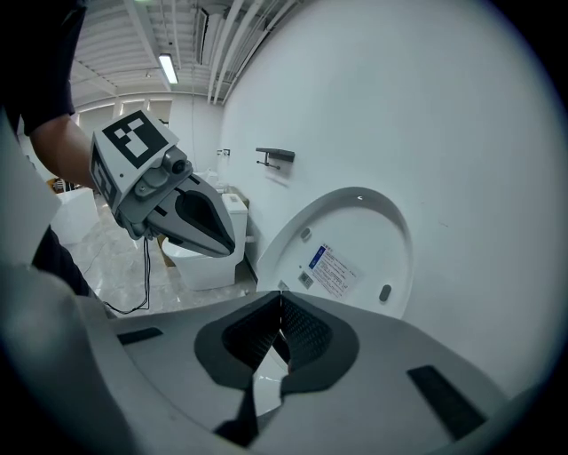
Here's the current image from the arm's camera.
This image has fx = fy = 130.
Which one's nearer, pixel (364, 281) or pixel (259, 233)?

pixel (364, 281)

Who is nearer to the camera, pixel (205, 282) or pixel (290, 111)?

pixel (290, 111)

How far would I have to move to get from pixel (259, 120) to pixel (280, 133) in a straight line, in centimetres? Digits only.

45.6

So which is further, pixel (280, 133) or pixel (266, 226)?

pixel (266, 226)

From this vantage point, how far off is pixel (259, 120), in centimetres? Digits only.

94.9

